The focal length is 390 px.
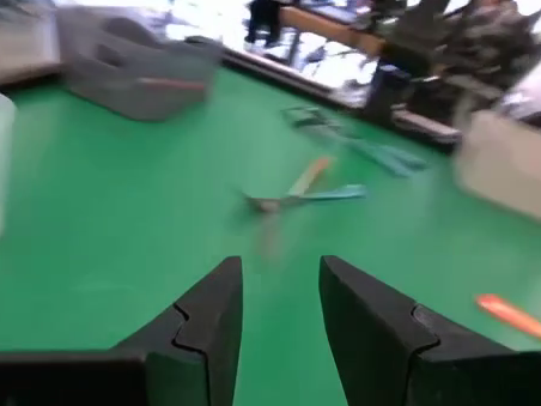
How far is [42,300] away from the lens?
0.206 m

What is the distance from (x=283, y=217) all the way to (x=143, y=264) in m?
0.139

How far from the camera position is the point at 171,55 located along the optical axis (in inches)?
15.53

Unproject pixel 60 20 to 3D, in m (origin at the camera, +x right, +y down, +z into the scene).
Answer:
(-0.216, -0.187, 0.384)

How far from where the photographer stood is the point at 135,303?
0.224 metres

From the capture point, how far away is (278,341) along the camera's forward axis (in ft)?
0.769

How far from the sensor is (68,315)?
204mm

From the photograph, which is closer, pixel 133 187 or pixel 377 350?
pixel 377 350

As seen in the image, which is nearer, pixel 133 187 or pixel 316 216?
pixel 133 187

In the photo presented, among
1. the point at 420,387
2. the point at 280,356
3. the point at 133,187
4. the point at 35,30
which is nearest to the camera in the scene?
the point at 420,387

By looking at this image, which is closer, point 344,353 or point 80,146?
point 344,353

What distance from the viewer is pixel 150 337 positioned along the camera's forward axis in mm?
61

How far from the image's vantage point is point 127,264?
9.74 inches

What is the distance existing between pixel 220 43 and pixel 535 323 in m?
0.472

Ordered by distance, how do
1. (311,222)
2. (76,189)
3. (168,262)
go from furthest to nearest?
1. (311,222)
2. (76,189)
3. (168,262)

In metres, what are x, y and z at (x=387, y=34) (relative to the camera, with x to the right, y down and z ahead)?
(0.177, -0.258, 0.604)

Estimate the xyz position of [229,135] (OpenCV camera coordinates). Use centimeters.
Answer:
(-5.0, -8.0, 46.2)

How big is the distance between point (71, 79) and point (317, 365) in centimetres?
38.5

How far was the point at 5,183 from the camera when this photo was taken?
27.3cm

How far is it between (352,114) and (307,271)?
443 mm

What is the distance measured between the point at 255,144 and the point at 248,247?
19.5 centimetres

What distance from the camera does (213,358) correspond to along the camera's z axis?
61mm

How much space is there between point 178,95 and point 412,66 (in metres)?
0.374
